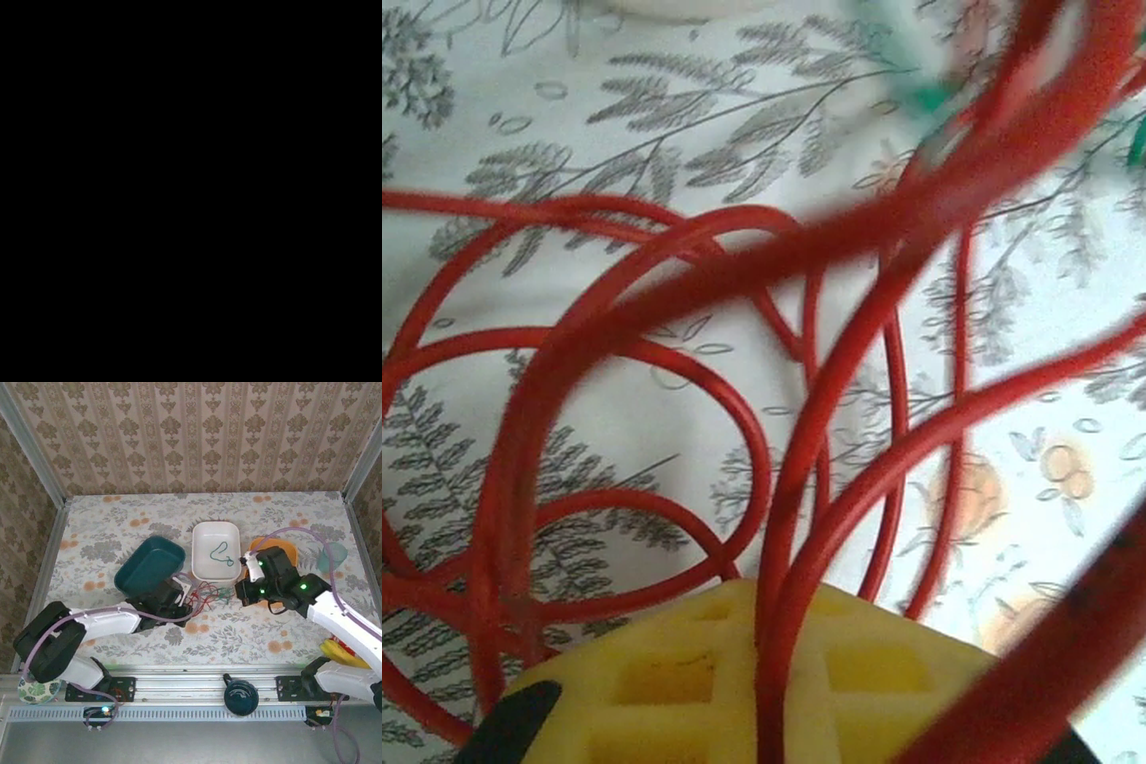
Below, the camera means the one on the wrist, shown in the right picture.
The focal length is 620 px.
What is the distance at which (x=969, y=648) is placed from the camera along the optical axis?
68mm

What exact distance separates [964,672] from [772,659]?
0.065 feet

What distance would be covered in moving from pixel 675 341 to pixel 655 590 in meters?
0.045

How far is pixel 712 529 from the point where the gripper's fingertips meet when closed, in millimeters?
24

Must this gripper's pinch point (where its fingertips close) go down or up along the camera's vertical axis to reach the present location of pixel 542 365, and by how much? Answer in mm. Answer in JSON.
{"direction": "up", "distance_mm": 37}

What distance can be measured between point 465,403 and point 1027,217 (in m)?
0.126

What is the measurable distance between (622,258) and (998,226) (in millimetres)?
85

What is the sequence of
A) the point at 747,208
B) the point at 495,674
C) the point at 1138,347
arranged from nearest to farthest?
the point at 495,674 < the point at 747,208 < the point at 1138,347

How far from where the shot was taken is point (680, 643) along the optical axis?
7.2 centimetres

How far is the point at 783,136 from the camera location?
0.424ft

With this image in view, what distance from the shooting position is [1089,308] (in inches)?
5.72

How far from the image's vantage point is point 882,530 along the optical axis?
0.121 meters

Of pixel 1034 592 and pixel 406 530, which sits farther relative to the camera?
pixel 1034 592

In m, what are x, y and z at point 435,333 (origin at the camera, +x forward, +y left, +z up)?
(0.105, 0.057, 0.008)

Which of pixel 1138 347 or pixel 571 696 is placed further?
pixel 1138 347

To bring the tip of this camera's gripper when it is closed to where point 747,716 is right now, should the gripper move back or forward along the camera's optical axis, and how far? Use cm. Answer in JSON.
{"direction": "back", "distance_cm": 3.5}

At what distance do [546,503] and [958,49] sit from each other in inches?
5.32

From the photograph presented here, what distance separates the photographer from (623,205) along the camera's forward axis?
0.118 meters

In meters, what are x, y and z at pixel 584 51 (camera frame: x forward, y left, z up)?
(0.120, 0.035, 0.064)

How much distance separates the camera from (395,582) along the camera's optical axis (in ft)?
0.309

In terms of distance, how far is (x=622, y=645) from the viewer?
0.071m

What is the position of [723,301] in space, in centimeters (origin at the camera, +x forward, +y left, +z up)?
(12.0, 0.8, 1.6)

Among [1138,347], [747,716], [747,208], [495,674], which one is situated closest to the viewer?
[747,716]

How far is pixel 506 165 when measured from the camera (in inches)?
4.43

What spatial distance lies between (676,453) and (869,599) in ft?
0.151

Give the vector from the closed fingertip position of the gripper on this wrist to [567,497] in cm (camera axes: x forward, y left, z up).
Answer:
(1.4, 3.5, 1.4)

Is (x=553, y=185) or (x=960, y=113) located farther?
(x=960, y=113)
